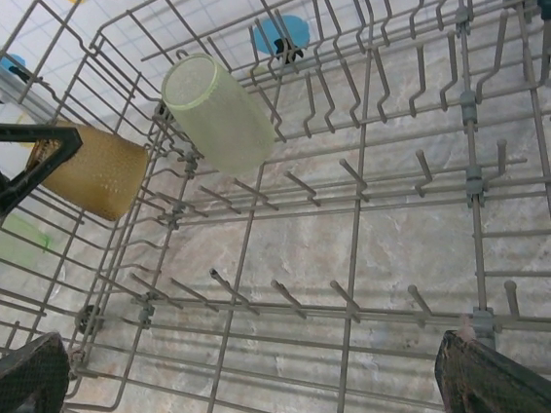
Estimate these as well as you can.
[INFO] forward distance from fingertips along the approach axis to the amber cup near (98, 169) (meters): 0.216
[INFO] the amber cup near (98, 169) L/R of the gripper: left
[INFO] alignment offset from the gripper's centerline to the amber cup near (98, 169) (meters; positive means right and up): (-0.120, -0.028)
